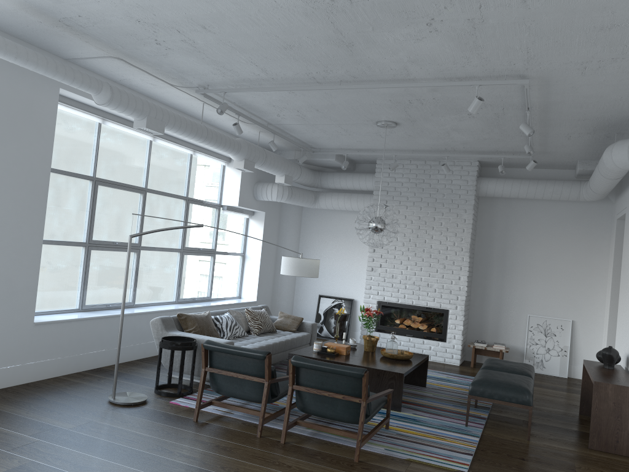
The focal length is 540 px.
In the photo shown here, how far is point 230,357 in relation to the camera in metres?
4.68

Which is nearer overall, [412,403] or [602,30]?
[602,30]

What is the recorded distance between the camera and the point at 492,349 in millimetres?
8335

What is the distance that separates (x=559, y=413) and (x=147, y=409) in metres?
4.46

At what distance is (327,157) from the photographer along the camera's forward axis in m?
9.05

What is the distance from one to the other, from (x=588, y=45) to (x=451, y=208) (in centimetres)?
485

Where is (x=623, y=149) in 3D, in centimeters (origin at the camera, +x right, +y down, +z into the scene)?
(309, -86, 544)

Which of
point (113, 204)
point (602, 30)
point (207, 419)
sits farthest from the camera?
point (113, 204)

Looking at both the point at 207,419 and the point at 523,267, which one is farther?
the point at 523,267

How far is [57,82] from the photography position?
540cm

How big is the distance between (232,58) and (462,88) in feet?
7.12

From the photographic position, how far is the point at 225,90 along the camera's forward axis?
576 centimetres

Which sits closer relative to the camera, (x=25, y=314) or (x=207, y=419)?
(x=207, y=419)

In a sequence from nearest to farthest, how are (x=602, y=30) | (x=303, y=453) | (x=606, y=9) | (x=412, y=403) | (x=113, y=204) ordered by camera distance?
(x=606, y=9)
(x=602, y=30)
(x=303, y=453)
(x=412, y=403)
(x=113, y=204)

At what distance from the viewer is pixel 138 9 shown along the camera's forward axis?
4.07m

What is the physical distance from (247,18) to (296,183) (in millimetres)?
6003

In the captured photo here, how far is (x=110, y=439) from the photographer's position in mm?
4092

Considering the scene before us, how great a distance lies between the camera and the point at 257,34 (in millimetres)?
4320

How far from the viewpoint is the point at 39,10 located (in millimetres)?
4264

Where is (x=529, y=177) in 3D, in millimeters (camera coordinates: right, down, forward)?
(3481, -938, 8807)

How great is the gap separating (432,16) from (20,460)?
405cm

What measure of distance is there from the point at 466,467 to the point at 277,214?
653cm

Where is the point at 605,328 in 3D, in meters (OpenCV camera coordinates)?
(4.31, 1.37, 8.05)
